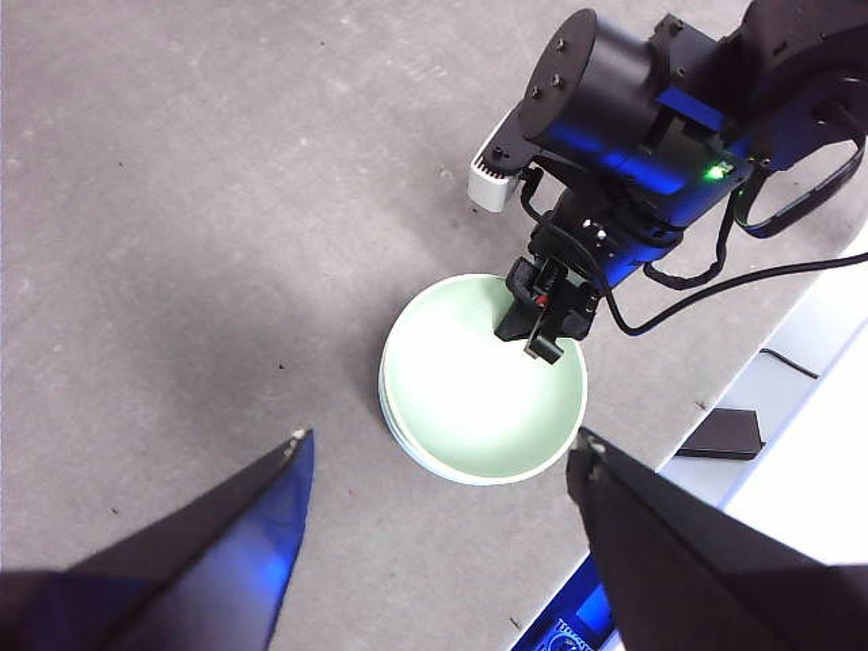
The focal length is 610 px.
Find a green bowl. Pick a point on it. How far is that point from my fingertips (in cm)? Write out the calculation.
Where the fingertips would meet: pixel (443, 450), depth ≈ 13.3 cm
Green bowl: pixel (480, 412), depth ≈ 45.0 cm
Ahead = object depth − fingertip depth = 45.0 − 13.3 = 31.7 cm
Right of the fingertips ≈ 2.7 cm
Down from the fingertips ≈ 3.7 cm
Distance = √(ahead² + right² + down²) = √(31.7² + 2.7² + 3.7²) = 32.0 cm
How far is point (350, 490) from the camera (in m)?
0.44
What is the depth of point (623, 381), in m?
0.49
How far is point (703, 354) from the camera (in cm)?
51.1
